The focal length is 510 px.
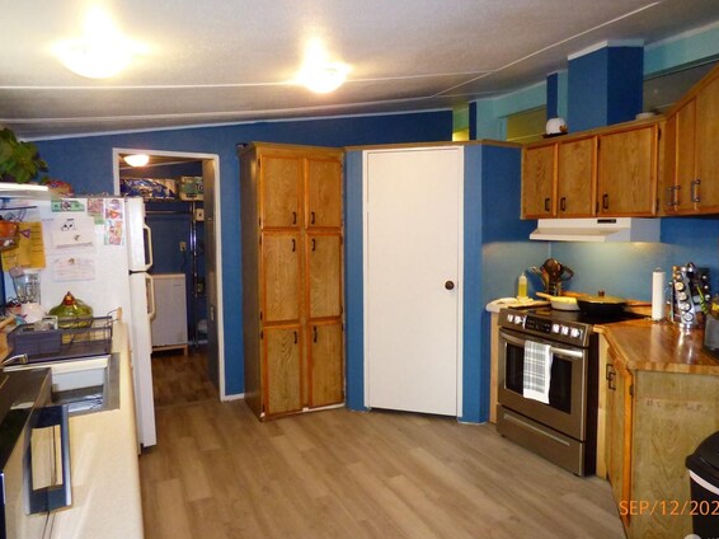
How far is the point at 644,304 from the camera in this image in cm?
331

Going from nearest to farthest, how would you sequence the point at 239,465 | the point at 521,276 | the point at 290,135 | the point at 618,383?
the point at 618,383
the point at 239,465
the point at 521,276
the point at 290,135

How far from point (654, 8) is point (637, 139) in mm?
714

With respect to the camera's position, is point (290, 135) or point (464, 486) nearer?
point (464, 486)

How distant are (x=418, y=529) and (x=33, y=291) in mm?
2568

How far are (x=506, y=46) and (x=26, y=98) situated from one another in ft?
8.64

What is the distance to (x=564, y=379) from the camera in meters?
3.11

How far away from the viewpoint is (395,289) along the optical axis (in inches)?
158

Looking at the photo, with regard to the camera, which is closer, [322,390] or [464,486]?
[464,486]

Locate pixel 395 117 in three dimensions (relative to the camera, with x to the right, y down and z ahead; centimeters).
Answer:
(37, -153, 514)

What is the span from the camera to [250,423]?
401cm

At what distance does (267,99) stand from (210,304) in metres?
2.18

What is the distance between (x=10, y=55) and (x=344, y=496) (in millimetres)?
2610

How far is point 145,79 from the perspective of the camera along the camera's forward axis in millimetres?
2605

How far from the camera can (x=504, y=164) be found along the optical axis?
383cm

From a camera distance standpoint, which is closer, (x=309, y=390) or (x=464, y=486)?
(x=464, y=486)

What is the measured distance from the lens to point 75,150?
13.6ft

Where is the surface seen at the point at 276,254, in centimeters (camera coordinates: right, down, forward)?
(-64, -11, 398)

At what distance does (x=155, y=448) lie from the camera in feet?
11.7

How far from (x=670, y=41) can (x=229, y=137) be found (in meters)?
3.42

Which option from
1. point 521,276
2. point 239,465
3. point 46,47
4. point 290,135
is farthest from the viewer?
point 290,135

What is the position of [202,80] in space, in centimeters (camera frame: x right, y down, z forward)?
(-85, -102, 279)

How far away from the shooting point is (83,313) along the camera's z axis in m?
3.15
